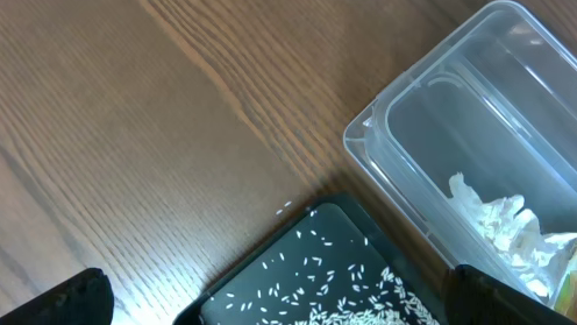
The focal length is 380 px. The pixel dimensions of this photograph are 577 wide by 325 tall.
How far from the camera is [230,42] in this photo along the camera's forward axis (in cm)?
36.3

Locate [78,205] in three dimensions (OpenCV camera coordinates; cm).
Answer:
(-19.6, 4.0, 34.4)

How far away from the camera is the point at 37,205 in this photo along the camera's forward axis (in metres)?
0.34

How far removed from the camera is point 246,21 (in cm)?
36.5

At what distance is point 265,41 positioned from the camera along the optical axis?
0.36m

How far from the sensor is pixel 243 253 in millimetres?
344

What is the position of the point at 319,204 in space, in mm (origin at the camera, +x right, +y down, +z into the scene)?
(28, 38, 347)

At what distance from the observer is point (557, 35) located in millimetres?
372

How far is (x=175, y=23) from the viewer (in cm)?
36.3

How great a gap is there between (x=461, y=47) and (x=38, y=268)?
448 millimetres

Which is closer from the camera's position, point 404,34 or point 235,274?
point 235,274

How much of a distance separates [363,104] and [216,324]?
0.24 m

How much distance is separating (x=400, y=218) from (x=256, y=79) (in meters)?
0.19

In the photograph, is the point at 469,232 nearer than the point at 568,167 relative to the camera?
Yes

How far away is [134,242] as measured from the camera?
0.34 m

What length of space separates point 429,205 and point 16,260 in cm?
38.0

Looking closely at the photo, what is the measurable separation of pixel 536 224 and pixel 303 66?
0.24 meters

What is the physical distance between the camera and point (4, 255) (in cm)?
33.7

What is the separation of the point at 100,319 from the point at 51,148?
319 millimetres

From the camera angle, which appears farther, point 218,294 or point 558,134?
point 558,134

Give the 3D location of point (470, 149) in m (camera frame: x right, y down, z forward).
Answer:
(0.170, -0.012, 0.359)
